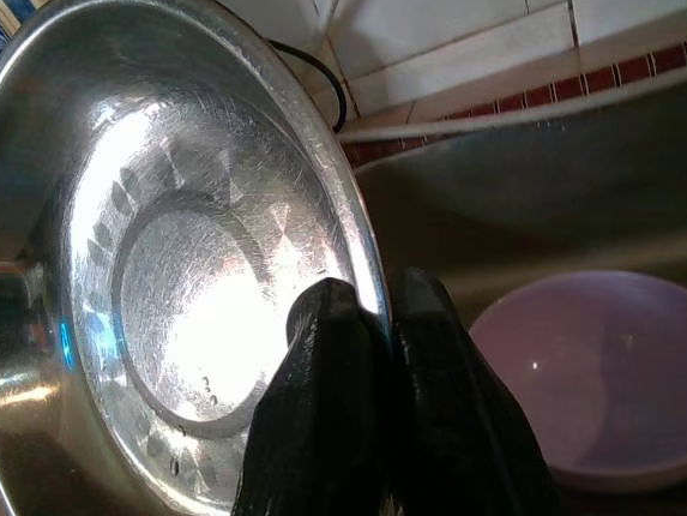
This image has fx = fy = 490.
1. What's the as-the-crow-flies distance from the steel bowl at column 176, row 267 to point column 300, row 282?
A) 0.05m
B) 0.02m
A
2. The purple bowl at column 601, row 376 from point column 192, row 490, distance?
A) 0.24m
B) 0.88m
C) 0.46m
A
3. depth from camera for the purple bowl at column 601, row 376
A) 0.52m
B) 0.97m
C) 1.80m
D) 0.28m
D
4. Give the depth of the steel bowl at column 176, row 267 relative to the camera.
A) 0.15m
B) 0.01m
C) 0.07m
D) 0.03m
A
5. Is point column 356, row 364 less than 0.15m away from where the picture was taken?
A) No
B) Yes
B
